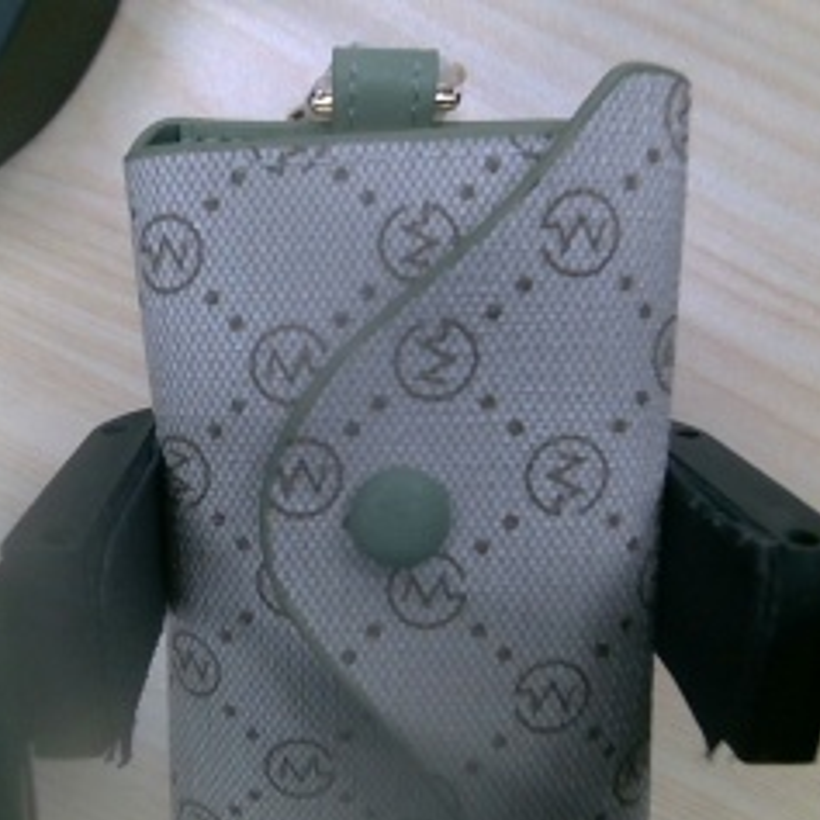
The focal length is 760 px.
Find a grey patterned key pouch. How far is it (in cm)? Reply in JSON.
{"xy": [410, 268], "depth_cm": 7.4}
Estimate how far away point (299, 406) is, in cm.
7.7
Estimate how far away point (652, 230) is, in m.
0.072
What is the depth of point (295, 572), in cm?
8.0
